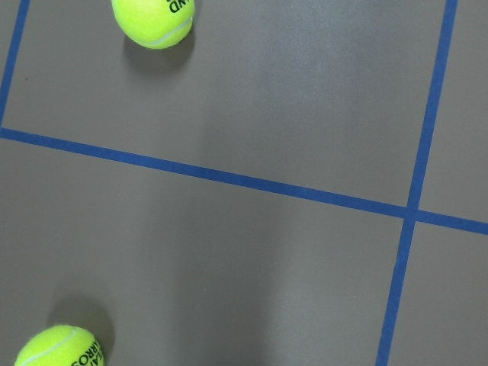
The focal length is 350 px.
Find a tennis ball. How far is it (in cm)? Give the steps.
Location: (156, 24)
Opposite edges: (119, 24), (191, 24)
Size in pixels = 191 − 119 = 72 px
Physical size ≈ 6.0 cm
Depth = focal length × physical size ÷ size in pixels = 350 × 6.0 ÷ 72 = 29.2 cm
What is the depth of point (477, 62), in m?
0.313
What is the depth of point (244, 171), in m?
0.328
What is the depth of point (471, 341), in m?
0.306
